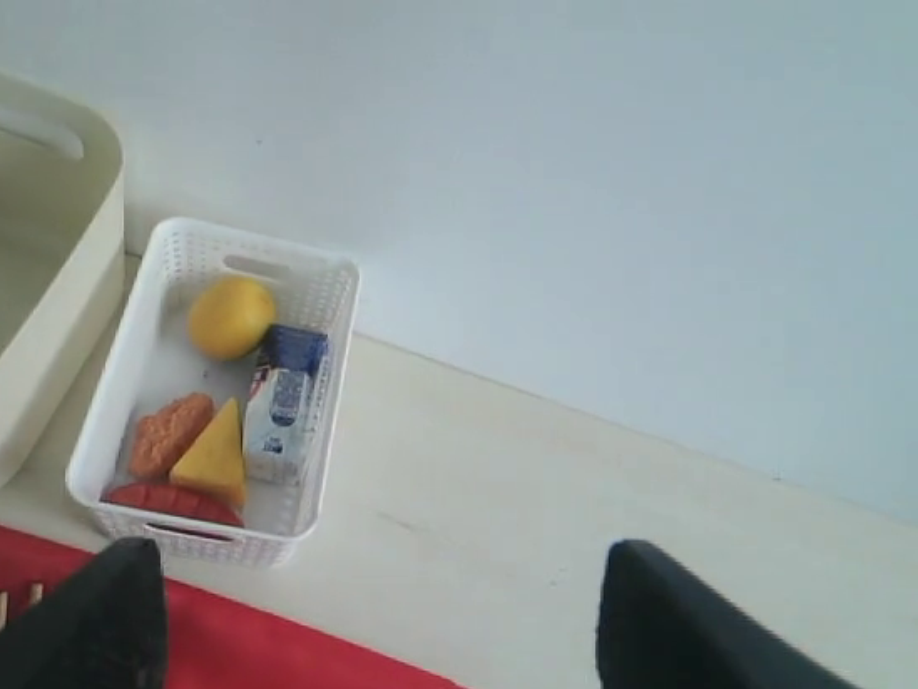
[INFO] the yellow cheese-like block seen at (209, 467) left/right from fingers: 4 inches left.
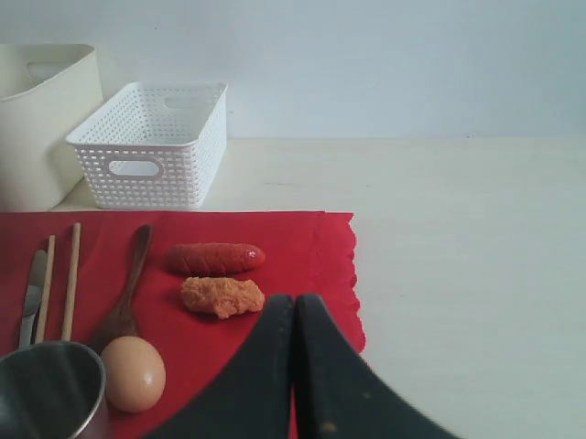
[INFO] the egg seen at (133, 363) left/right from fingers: 4 inches left.
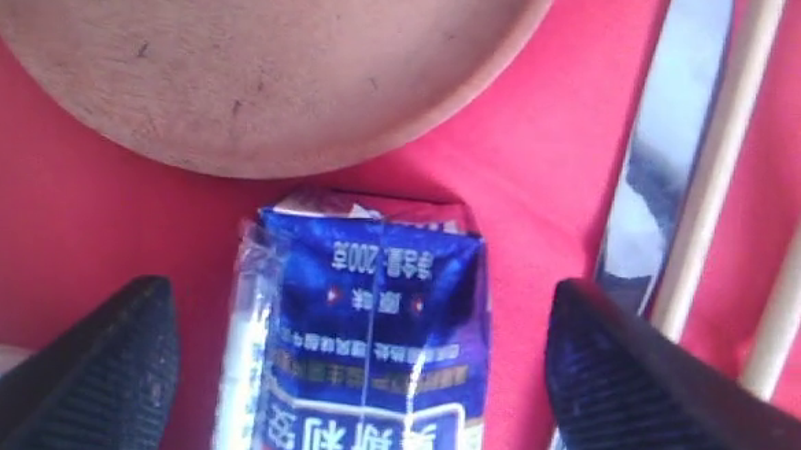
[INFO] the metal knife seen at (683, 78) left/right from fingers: 3 inches right.
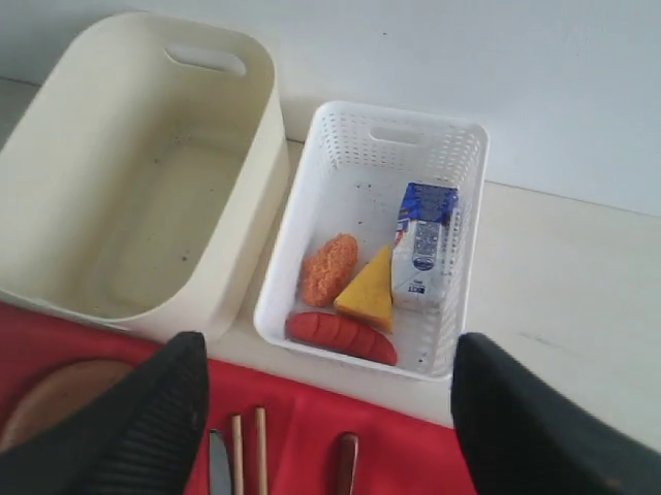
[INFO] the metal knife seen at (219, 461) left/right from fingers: 3 inches left.
